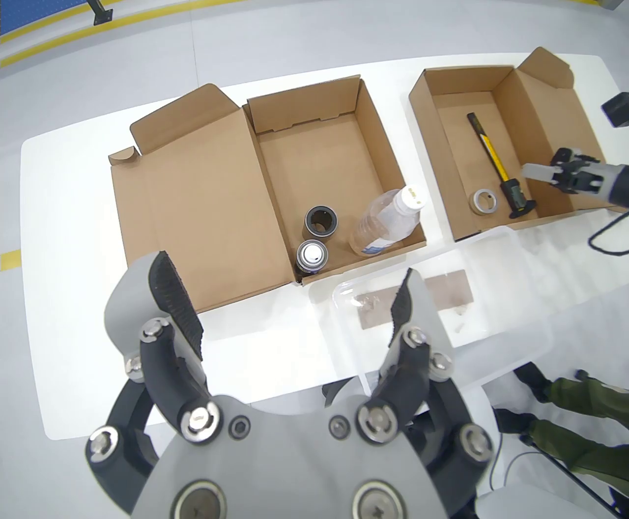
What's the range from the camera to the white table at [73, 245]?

41.4 centimeters.

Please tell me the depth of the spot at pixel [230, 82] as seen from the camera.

135.4 centimeters.

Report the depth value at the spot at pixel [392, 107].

47.1 centimeters.

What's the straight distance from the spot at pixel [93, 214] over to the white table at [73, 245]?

6.9 centimeters.

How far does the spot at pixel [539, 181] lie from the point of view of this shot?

43.2 centimeters.

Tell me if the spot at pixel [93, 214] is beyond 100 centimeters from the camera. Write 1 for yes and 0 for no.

0

